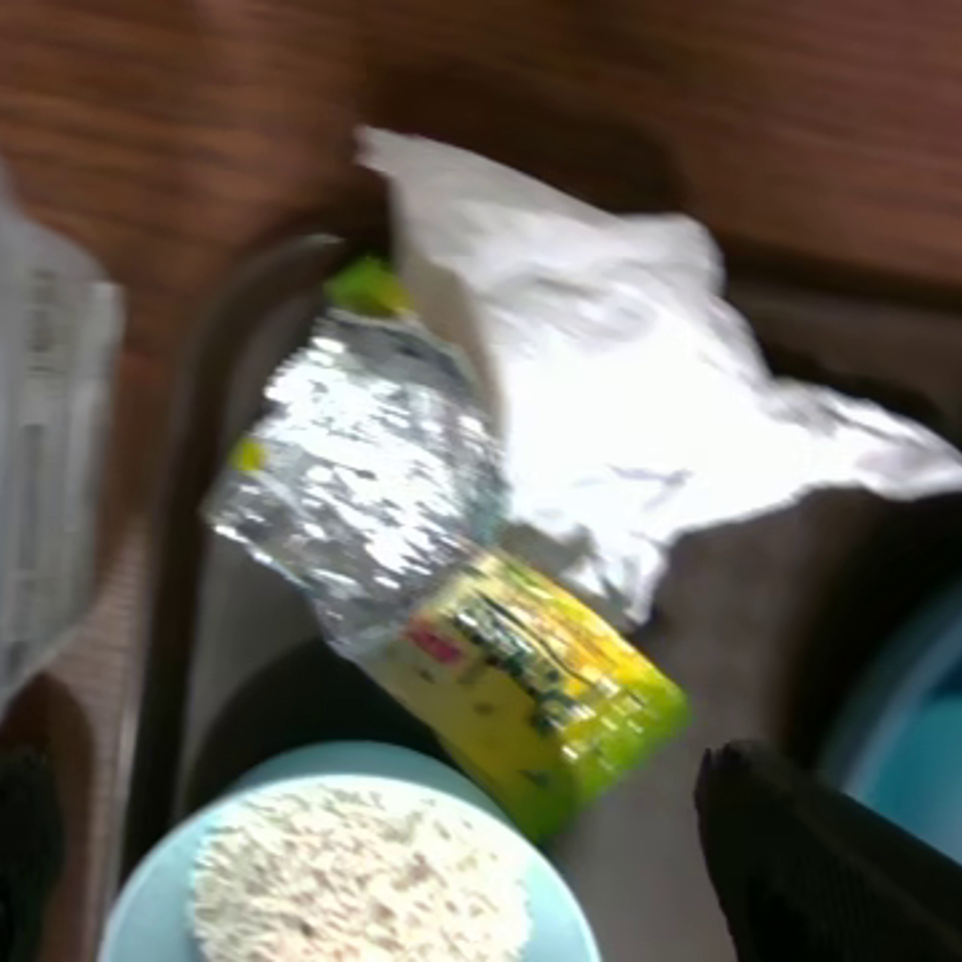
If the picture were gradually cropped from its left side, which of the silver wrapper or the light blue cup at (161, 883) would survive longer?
The silver wrapper
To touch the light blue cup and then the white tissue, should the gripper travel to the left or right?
Right
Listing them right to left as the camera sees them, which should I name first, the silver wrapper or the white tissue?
The white tissue
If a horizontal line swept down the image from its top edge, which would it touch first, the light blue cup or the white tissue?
The white tissue
